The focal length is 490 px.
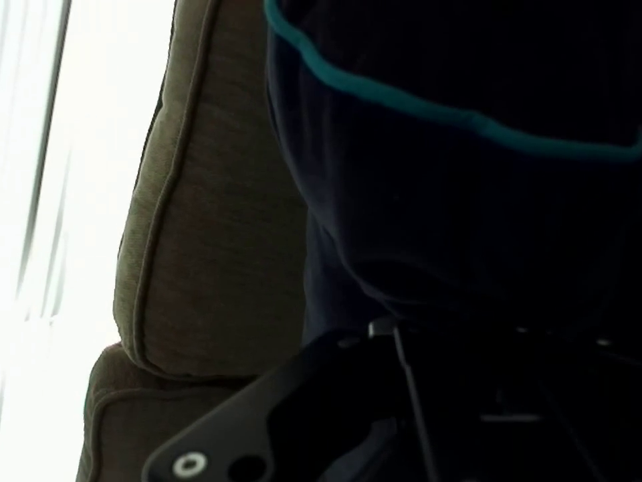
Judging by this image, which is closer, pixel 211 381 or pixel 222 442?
pixel 222 442

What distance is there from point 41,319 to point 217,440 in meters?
0.761

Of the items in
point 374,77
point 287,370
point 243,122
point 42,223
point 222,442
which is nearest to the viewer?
point 222,442

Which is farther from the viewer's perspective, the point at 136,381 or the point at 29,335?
the point at 29,335

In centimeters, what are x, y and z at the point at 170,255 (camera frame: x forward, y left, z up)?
(46.8, 13.9, -1.3)

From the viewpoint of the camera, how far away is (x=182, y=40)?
0.447 metres

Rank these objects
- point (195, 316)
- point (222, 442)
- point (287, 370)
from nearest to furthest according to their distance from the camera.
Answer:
point (222, 442), point (287, 370), point (195, 316)

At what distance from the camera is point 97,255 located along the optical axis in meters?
0.744

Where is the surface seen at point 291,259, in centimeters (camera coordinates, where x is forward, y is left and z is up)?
(47.8, 2.8, -1.8)

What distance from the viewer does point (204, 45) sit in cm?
42.7

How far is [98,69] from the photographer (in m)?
0.636

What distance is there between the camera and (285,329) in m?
0.513

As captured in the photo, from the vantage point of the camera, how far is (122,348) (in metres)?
0.554

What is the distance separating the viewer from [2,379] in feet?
2.454

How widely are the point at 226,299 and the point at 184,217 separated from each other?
3.53 inches

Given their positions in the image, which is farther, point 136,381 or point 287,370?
point 136,381

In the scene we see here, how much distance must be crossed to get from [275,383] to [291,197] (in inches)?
14.06

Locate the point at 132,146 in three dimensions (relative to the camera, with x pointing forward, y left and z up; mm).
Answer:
(700, 259, 130)

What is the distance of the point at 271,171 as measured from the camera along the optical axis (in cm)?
44.6

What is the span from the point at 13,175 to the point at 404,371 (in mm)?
681

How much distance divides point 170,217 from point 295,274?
0.128m

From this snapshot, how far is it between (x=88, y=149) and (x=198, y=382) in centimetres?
35.2

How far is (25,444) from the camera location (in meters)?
0.809
